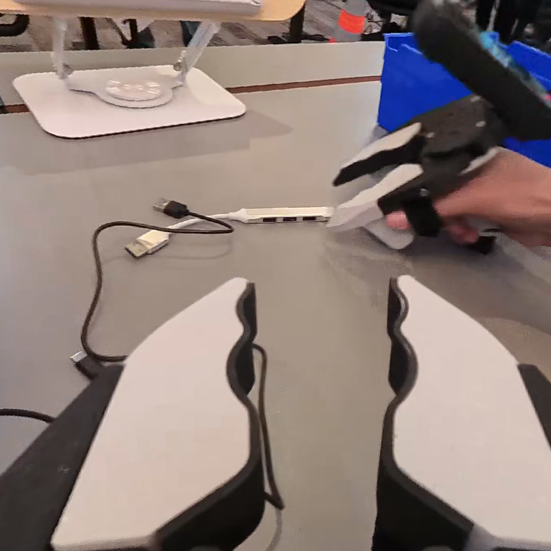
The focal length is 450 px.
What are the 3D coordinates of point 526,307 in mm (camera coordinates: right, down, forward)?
(211, 29, 355)

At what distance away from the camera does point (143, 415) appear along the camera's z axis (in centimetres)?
8.2

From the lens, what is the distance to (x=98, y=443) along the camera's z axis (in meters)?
0.077

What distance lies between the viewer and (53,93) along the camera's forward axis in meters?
0.558

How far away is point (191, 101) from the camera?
0.585m

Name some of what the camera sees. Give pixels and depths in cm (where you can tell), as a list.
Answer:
- hub [290,215]: 41.7 cm
- black cable [98,289]
- plug [147,243]: 36.6 cm
- orange cone [356,4]: 185.7 cm
- white stand [129,95]: 56.1 cm

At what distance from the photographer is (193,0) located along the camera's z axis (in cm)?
44.0

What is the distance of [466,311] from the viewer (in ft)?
1.136

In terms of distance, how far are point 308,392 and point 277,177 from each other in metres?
0.263

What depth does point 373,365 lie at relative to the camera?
0.977 feet

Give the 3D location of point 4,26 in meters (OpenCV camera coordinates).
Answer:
(-0.866, -0.793, 1.677)

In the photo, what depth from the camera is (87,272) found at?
34.6cm
